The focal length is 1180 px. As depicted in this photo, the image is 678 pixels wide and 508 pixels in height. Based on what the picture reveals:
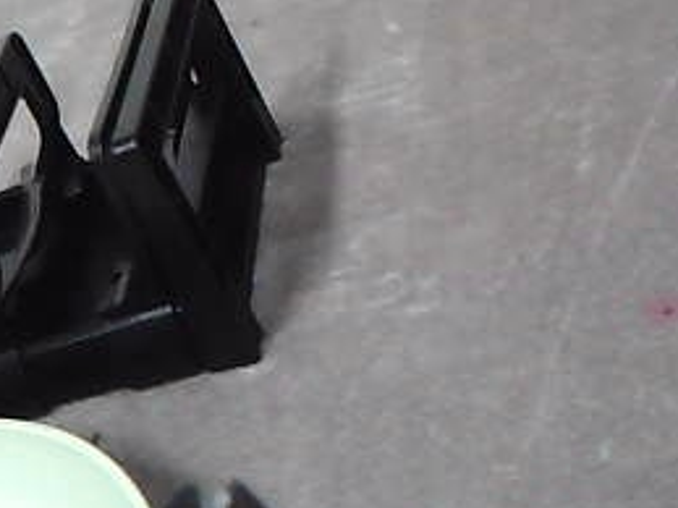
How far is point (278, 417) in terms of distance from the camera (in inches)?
12.40

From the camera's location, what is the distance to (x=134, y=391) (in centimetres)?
34.6

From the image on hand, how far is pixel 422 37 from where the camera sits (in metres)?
0.445

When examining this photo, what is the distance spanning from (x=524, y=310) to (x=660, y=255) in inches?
1.41

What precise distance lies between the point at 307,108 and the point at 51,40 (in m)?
0.216

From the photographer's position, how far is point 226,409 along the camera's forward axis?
1.065ft

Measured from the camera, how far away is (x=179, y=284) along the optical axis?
323 mm

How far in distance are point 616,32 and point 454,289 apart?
0.121 meters

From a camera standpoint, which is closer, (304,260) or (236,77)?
(304,260)

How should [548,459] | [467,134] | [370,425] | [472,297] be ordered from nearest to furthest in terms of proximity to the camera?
[548,459] → [370,425] → [472,297] → [467,134]

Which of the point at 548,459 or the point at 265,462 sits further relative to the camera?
the point at 265,462

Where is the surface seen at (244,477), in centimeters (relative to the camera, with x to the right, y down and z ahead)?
(-2.4, 5.8, 30.1)

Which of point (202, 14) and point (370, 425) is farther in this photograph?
point (202, 14)

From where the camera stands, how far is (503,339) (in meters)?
0.305

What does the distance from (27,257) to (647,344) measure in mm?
199

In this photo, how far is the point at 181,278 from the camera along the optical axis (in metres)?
0.321

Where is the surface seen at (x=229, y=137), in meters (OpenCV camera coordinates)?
(-0.036, -0.038, 0.388)

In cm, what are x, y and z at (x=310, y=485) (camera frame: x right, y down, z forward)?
(-0.7, 5.7, 29.0)

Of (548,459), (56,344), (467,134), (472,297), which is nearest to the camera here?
(548,459)

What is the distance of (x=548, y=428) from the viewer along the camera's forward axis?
10.89 inches

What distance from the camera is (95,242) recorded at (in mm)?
403

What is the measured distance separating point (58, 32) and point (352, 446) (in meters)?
0.378

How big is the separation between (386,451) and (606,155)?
11.6 cm
